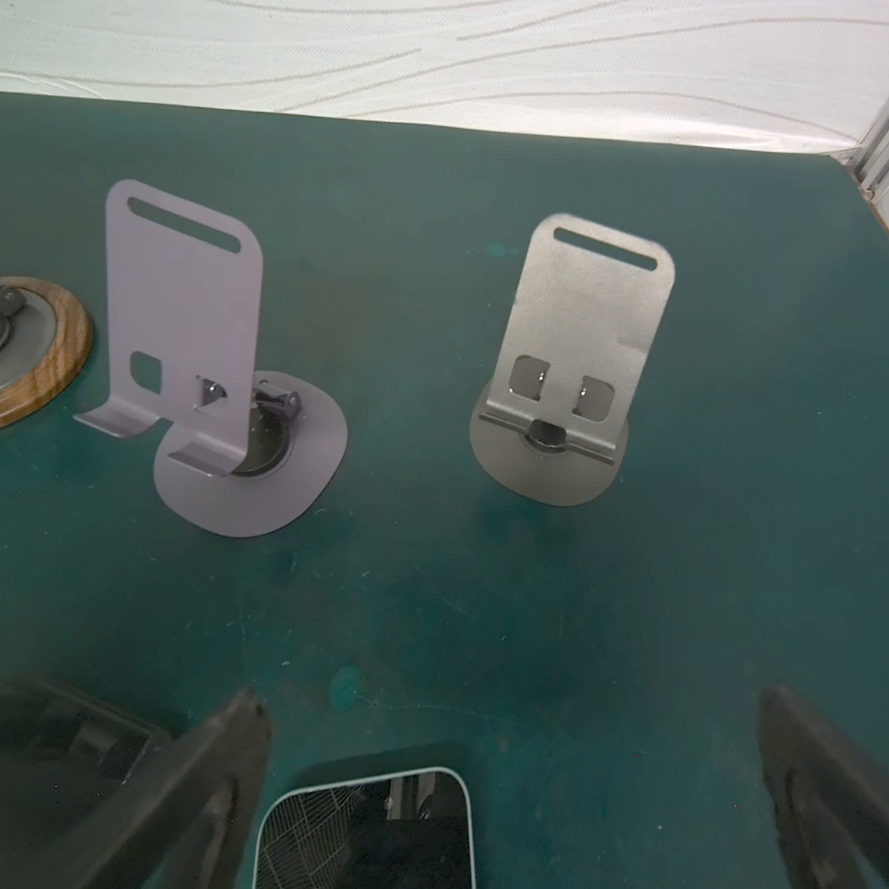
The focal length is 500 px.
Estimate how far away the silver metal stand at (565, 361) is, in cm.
20.4
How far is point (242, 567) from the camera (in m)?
0.220
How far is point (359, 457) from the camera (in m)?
0.252
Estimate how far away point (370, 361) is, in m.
0.283
